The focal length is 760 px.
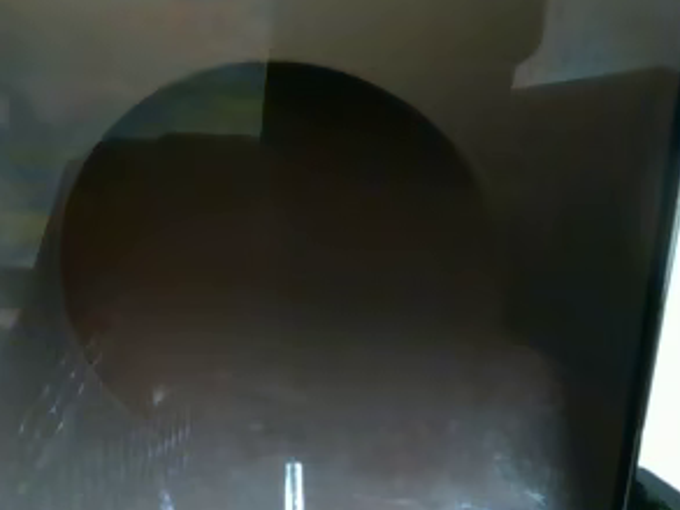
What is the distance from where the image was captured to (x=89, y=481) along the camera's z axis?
0.286 feet

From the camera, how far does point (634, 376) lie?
0.085 m

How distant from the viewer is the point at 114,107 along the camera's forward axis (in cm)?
7.5

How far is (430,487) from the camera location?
3.49 inches

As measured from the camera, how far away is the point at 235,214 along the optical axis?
79mm

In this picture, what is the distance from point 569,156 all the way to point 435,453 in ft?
0.120

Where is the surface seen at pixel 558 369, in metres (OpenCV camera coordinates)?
(0.024, 0.013, 0.084)

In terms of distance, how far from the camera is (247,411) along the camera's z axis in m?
0.086

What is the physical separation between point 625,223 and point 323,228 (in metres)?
0.031

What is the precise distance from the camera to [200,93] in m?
0.075

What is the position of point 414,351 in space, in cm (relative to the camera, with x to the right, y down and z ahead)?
(0.8, 1.1, 8.3)

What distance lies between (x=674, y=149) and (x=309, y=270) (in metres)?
0.039

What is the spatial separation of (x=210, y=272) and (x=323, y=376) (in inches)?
0.68

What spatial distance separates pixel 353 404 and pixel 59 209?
3.9 centimetres

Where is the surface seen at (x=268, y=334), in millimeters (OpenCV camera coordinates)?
(-8, 9, 83)

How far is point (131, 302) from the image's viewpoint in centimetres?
8.2

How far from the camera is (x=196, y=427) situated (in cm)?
8.6

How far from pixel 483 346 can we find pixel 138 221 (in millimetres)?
40
